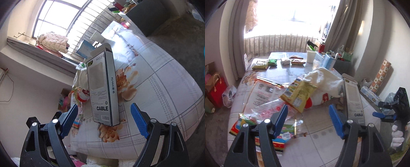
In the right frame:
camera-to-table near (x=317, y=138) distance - 17.6 cm
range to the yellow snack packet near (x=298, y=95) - 21.9 cm
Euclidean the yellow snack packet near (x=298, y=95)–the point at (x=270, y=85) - 13.1 cm
